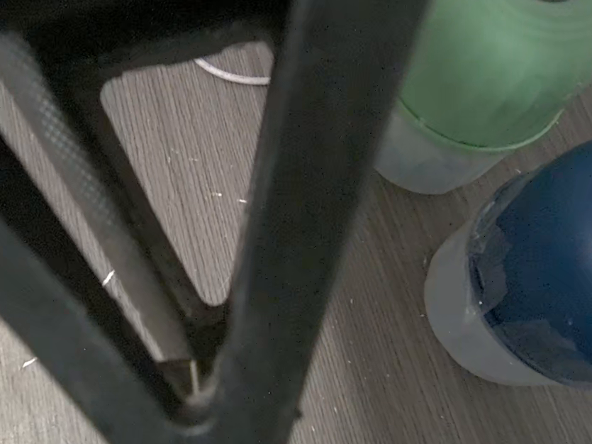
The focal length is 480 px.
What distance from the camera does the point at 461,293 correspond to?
231 millimetres

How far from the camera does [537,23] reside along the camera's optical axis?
20.8 cm

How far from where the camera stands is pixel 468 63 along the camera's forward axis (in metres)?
0.217

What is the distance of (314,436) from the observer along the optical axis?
242 millimetres

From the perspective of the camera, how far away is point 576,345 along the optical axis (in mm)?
187

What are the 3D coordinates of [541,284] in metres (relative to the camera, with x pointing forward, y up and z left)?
(0.191, -0.022, -0.086)

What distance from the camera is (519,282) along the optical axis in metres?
0.200

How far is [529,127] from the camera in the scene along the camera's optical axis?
0.230m

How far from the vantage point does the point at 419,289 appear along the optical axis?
0.927 ft

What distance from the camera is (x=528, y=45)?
8.20 inches
